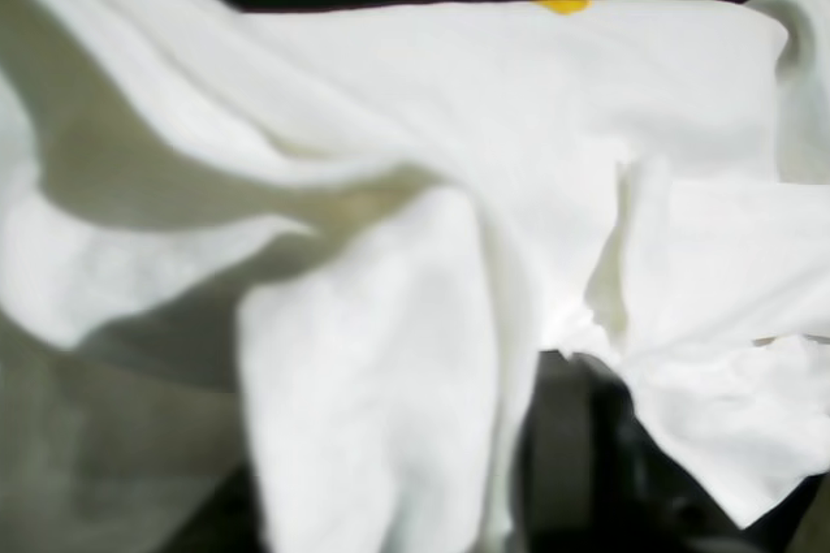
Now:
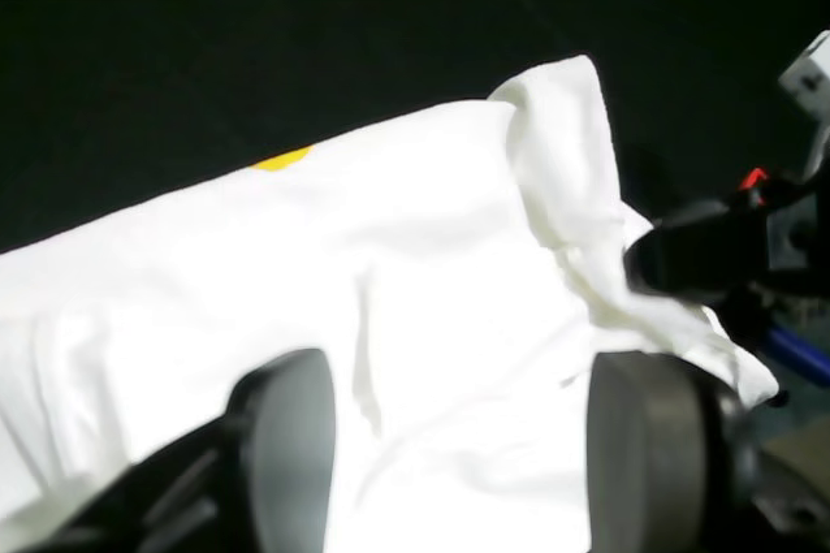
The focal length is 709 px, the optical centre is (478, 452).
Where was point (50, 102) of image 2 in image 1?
out of view
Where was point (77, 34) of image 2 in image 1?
out of view
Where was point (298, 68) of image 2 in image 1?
out of view
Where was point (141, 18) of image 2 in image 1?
out of view
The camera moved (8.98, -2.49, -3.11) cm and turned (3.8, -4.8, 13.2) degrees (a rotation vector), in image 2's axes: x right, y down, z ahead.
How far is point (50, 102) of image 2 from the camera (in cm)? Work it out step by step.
Match in image 1: out of view, so can't triangulate
Depth ≈ 24.0 cm
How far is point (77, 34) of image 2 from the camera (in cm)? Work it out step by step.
Match in image 1: out of view, so can't triangulate
Depth ≈ 25.4 cm
